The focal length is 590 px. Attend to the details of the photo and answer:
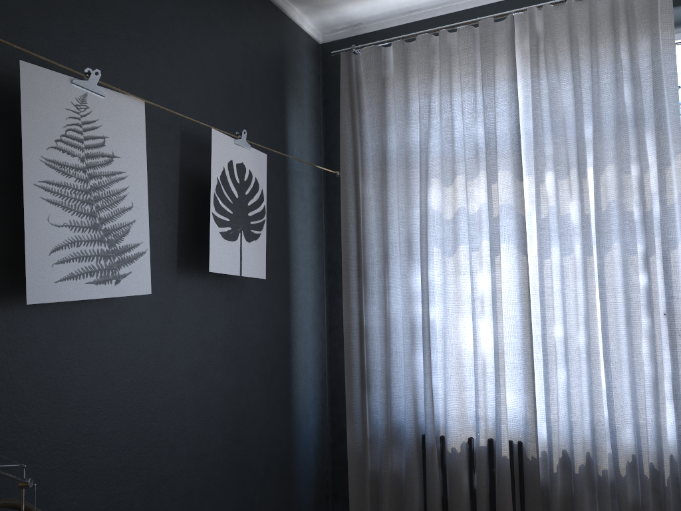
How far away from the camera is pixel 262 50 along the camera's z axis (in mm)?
2901

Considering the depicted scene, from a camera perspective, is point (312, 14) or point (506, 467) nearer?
point (506, 467)

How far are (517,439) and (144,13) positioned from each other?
2394 millimetres

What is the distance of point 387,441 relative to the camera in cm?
298

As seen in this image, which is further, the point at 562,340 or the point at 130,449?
the point at 562,340

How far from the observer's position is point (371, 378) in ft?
10.1

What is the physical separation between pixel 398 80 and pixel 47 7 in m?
1.76

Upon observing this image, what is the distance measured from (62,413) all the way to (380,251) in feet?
5.69

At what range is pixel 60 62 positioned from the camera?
1819 mm

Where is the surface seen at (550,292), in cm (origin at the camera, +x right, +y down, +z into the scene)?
(95, 12, 266)

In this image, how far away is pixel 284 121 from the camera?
10.1 ft

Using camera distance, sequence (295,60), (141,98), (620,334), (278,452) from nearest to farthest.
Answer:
(141,98), (620,334), (278,452), (295,60)

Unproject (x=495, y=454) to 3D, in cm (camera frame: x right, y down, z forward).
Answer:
(73, 90, 279)

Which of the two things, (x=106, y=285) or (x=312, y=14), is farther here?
(x=312, y=14)

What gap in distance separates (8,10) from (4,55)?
0.44ft

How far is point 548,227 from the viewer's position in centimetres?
268

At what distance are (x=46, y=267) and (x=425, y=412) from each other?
191 cm

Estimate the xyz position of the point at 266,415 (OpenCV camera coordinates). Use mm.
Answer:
(-347, 703, 2756)

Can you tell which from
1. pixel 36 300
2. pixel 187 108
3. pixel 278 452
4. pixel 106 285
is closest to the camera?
pixel 36 300

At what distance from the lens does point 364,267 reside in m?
3.13

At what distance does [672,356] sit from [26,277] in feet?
7.87

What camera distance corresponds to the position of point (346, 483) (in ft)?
10.7

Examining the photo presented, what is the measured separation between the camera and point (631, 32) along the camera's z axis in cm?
258
